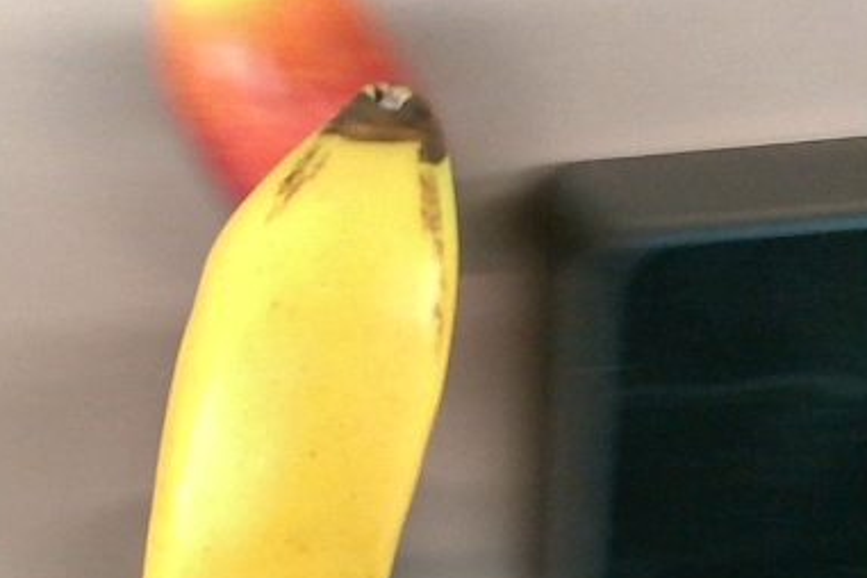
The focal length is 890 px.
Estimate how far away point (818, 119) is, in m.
0.297
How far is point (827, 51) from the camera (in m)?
0.287
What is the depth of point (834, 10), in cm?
28.1
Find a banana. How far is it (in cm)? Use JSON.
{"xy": [315, 344], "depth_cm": 10.8}
